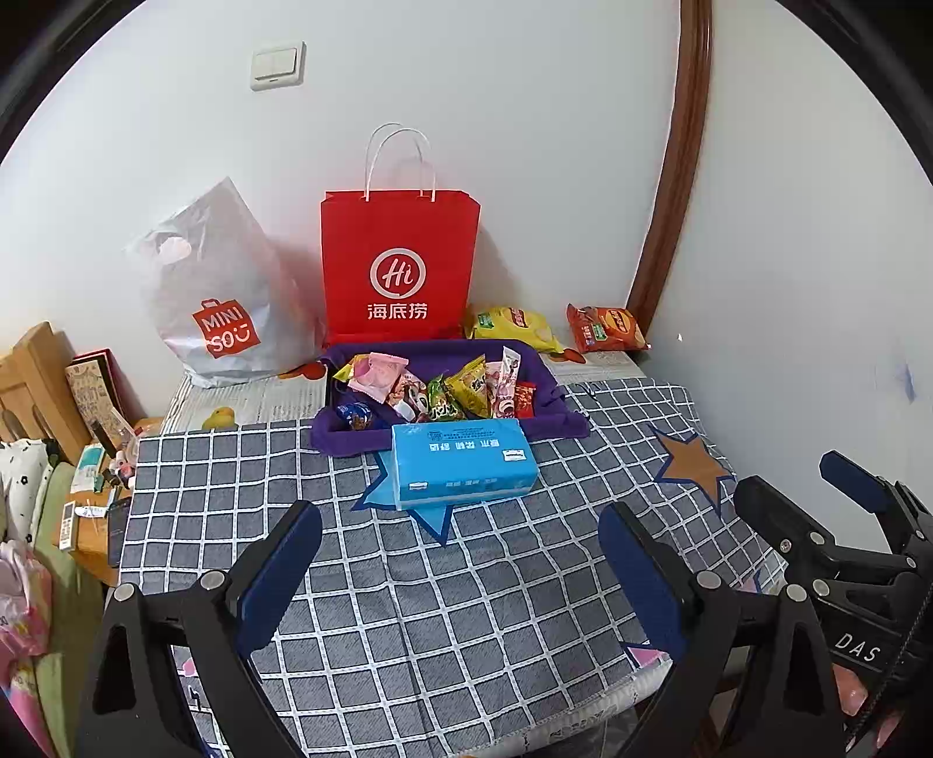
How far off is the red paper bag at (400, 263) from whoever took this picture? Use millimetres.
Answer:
498mm
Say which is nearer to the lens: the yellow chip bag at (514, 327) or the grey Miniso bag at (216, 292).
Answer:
The grey Miniso bag
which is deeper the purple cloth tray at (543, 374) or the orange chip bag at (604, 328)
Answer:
The orange chip bag
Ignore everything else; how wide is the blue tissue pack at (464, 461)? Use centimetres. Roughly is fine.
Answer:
10cm
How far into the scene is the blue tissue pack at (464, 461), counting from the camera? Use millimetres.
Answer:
378mm
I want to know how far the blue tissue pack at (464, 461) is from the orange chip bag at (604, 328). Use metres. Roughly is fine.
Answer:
0.50m
